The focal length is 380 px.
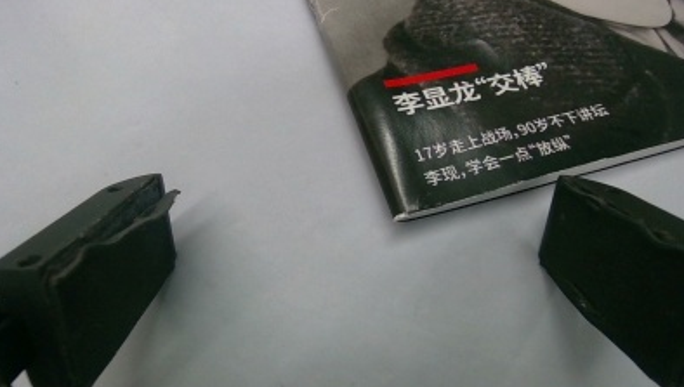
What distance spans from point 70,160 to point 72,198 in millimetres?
12

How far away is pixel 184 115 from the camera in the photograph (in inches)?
4.32

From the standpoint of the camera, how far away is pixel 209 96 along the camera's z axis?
0.113m

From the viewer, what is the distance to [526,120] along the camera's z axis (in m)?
0.109

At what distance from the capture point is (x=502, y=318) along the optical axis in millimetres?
90

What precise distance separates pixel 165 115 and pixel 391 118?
6.6cm

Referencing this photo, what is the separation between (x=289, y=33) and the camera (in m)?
0.124

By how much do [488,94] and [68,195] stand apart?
0.398 feet

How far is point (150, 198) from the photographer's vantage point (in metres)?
0.079

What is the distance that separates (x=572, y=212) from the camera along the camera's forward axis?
78mm

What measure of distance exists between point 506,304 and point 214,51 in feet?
0.368

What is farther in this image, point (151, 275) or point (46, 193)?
point (46, 193)

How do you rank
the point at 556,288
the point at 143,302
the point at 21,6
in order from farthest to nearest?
1. the point at 21,6
2. the point at 556,288
3. the point at 143,302

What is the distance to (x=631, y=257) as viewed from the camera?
6.6 centimetres

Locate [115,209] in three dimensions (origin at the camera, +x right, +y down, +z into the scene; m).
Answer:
(-0.042, 0.003, 0.068)

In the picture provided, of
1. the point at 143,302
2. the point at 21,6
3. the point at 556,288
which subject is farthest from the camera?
the point at 21,6

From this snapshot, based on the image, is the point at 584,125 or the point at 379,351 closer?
the point at 379,351

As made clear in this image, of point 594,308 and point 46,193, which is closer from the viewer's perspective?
point 594,308

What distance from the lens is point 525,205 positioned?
0.102m

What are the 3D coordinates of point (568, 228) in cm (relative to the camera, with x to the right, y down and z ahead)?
(4.7, 0.7, 7.9)

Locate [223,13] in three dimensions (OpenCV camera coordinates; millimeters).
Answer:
(-41, -62, 127)

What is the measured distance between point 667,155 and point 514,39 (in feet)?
0.182
